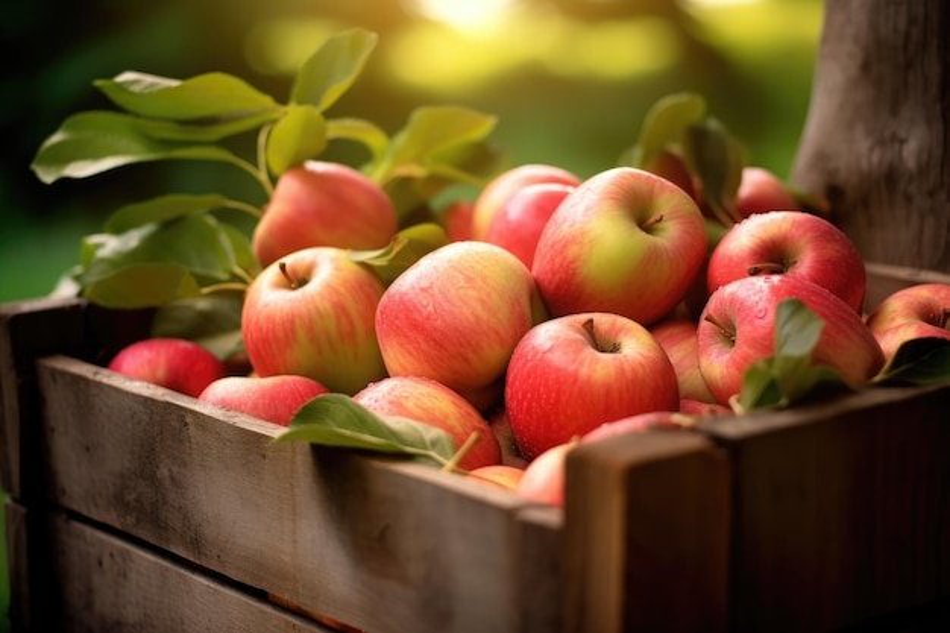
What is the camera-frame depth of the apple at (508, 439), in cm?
141.8
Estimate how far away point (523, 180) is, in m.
1.561
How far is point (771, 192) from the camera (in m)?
1.595
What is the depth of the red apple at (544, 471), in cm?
128.5
